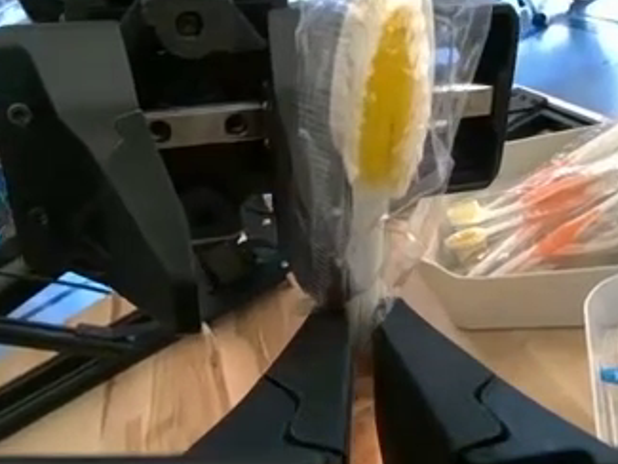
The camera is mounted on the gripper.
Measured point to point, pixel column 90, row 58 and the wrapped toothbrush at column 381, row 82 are 7.7 centimetres apart.
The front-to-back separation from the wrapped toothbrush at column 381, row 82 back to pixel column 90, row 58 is 5.0 centimetres.
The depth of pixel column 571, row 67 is 263.3 centimetres.
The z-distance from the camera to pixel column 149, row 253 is 9.8 centimetres.
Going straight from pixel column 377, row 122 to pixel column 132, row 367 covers 61.6 centimetres.
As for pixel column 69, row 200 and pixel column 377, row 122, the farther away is pixel column 69, row 200.
